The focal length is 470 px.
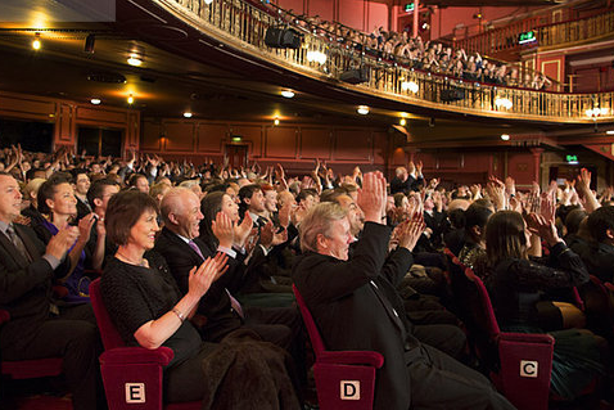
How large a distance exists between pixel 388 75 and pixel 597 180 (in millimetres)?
7782

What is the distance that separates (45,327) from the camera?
2195 mm

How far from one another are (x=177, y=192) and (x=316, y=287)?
99 centimetres

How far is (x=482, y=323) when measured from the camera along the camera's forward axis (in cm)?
233

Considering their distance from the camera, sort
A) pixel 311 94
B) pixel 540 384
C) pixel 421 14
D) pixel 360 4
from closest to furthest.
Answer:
pixel 540 384
pixel 311 94
pixel 360 4
pixel 421 14

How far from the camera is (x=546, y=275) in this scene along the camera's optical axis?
2.24 meters

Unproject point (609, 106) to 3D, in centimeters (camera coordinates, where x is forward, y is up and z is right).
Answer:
(1231, 259, 792)

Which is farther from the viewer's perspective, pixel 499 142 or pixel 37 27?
pixel 499 142

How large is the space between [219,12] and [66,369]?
575cm

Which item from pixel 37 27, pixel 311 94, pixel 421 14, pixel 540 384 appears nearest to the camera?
pixel 540 384

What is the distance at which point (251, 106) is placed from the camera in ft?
40.9

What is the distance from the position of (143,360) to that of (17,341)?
2.69 feet

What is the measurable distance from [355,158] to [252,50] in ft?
29.5

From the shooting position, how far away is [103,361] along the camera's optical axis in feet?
5.68

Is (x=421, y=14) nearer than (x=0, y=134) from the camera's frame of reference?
No

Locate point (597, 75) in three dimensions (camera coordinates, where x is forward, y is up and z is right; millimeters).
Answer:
(14196, 3933, 8812)

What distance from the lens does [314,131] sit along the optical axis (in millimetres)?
15462

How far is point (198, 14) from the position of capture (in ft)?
20.0

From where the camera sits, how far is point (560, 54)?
14.1 metres

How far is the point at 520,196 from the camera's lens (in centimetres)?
509

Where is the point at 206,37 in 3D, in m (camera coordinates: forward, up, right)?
(6.29, 2.25, -1.36)

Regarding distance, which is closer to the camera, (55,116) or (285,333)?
(285,333)

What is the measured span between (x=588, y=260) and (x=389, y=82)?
8.15 meters
